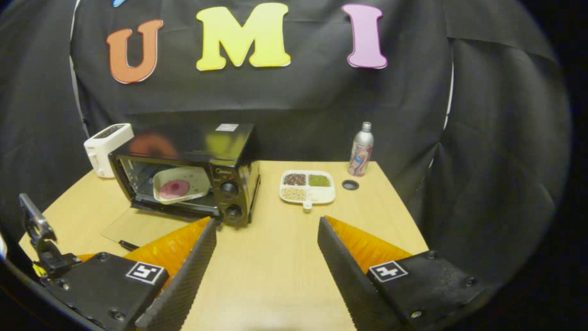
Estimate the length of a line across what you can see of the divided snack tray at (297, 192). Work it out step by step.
True size ≈ 16.0 cm
Edges: (279, 189), (335, 189)
Apparent size = 335 − 279 = 56 px
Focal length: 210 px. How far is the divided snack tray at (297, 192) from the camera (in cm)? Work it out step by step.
Depth = focal length × true size / apparent size = 210 × 16.0 / 56 = 60.0 cm
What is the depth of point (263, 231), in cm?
43.8
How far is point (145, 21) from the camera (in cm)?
66.3
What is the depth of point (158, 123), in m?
0.87
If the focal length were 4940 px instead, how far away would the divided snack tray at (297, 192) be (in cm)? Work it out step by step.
Depth = focal length × true size / apparent size = 4940 × 16.0 / 56 = 1411.4 cm
